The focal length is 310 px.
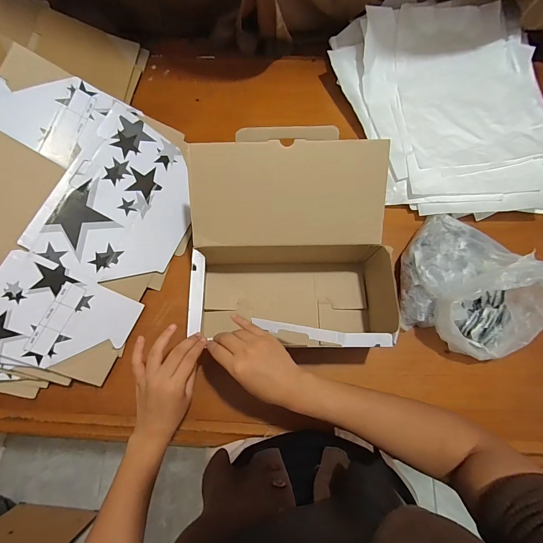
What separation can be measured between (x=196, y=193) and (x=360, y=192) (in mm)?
234

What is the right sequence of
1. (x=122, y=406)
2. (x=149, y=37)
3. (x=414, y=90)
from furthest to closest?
(x=149, y=37)
(x=414, y=90)
(x=122, y=406)

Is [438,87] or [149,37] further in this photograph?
[149,37]

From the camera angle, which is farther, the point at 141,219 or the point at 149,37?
the point at 149,37

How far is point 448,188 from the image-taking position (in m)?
0.56

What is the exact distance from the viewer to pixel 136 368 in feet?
1.25

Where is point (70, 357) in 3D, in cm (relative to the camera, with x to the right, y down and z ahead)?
(-31.0, 13.2, 45.9)

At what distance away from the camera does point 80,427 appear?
0.48 meters

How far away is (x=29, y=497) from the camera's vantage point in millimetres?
1054

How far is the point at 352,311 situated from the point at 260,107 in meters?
0.46

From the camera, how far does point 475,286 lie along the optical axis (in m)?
0.44

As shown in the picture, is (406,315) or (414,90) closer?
(406,315)

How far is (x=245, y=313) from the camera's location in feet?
1.72

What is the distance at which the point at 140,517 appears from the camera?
1.112ft

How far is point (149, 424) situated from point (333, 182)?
397 millimetres

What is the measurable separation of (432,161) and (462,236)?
0.17 metres

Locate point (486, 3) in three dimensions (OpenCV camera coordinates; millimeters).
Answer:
(420, -528, 608)

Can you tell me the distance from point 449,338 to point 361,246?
0.616 feet

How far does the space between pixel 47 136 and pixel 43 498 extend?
4.138 feet

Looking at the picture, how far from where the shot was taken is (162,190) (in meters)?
0.53

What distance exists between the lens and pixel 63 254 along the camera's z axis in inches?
17.70

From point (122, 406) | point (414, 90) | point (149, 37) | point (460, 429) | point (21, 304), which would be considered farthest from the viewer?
point (149, 37)

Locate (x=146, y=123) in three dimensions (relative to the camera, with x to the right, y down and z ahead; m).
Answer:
(-0.222, -0.262, 0.521)
